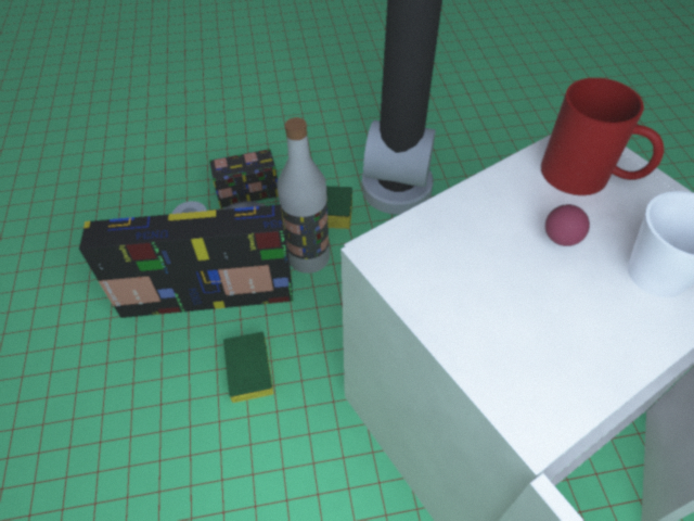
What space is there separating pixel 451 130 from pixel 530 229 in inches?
27.28

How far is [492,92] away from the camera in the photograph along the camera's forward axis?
132.6cm

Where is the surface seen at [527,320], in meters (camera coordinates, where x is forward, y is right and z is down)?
(0.533, 0.168, 0.056)

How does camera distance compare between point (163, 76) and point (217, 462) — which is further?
point (163, 76)

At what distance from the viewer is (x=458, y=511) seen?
0.658 meters

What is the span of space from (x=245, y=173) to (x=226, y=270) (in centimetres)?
24.9

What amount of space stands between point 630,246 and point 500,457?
26.0cm

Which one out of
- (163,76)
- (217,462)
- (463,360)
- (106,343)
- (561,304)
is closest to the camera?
(463,360)

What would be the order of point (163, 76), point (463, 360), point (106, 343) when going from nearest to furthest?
point (463, 360) → point (106, 343) → point (163, 76)

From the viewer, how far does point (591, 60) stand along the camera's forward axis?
4.598 feet

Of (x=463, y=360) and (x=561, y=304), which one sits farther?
(x=561, y=304)

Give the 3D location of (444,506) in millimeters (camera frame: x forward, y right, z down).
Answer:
(696, 118, 299)

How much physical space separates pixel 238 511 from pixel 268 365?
208 mm

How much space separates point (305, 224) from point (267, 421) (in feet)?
1.010

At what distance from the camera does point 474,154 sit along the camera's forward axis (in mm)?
1199

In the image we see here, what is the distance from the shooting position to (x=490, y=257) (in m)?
0.578

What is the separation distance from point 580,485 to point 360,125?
2.698ft

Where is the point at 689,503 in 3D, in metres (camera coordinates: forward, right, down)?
(0.646, 0.387, 0.274)

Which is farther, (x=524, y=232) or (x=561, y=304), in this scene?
(x=524, y=232)

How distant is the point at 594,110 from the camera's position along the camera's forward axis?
62.4 cm

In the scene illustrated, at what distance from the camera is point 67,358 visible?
36.01 inches

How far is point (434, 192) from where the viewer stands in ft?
3.715

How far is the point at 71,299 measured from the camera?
0.984 meters
